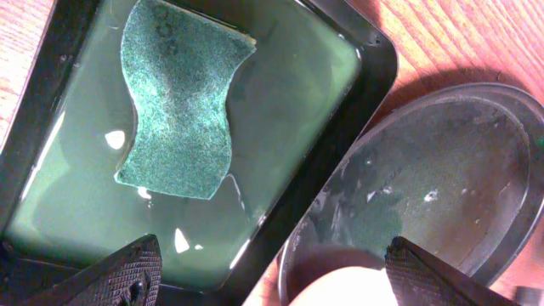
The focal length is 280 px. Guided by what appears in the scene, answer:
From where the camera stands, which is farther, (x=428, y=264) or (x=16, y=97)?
(x=16, y=97)

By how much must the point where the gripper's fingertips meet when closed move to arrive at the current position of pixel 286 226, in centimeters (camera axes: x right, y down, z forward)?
(1.2, 3.1, 14.9)

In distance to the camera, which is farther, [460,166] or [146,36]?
[460,166]

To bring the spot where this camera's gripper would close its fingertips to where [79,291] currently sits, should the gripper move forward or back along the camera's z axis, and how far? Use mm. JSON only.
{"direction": "back", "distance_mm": 37}

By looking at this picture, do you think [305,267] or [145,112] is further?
[305,267]

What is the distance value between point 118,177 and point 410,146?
0.256 metres

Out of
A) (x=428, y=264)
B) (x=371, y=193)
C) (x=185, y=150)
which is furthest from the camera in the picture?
(x=371, y=193)

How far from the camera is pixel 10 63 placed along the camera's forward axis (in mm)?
162

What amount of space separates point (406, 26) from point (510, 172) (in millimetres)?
253

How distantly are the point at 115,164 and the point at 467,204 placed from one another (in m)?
0.387

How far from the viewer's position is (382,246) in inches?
12.59

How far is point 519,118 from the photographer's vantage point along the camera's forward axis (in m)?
0.301

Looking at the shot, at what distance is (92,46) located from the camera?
16.6 centimetres

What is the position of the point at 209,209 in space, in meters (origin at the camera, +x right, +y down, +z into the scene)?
(-0.055, 0.047, 0.233)

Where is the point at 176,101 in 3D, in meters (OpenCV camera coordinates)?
(-0.064, -0.034, 0.179)

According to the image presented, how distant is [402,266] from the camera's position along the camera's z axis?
0.281 feet

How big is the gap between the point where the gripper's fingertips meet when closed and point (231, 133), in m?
0.130

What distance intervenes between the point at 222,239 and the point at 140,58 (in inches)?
6.41

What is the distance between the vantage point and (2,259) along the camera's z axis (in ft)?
0.623

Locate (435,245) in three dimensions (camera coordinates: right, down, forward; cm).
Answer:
(20.7, 11.8, 35.2)

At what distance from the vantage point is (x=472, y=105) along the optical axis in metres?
0.275

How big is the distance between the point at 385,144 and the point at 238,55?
16.3 centimetres

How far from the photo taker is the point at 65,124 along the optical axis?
17.7 centimetres

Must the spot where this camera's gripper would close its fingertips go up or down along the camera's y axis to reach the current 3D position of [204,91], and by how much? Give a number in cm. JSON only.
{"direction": "up", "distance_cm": 7.5}

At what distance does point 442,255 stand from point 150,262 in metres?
0.396

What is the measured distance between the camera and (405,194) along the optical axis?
297 mm

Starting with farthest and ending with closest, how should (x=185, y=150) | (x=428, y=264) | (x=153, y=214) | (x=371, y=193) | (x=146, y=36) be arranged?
(x=371, y=193) > (x=153, y=214) > (x=185, y=150) > (x=146, y=36) > (x=428, y=264)
